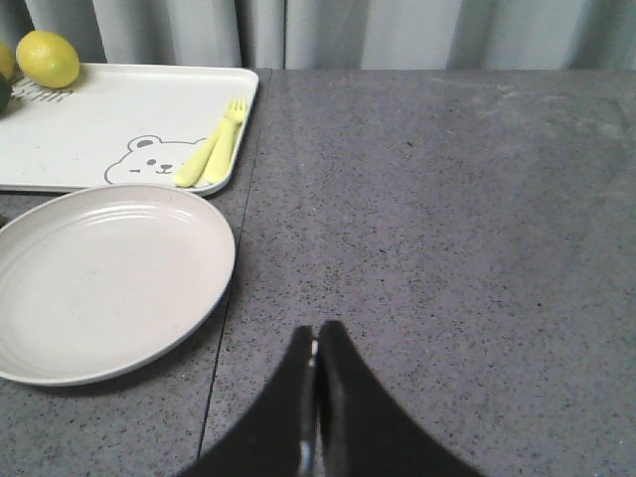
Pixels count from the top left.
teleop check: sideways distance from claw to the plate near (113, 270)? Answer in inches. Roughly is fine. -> The left/right gap between the gripper fingers and the plate near (113, 270) measures 7 in left.
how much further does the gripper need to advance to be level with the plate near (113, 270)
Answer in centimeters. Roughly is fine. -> Projected onto the approach axis, the distance from the fingertips to the plate near (113, 270) comes to 26 cm.
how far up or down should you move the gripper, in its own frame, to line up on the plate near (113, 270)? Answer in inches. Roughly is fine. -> The TCP, moving up or down in the gripper's own frame to center on the plate near (113, 270), needs to go 4 in down.
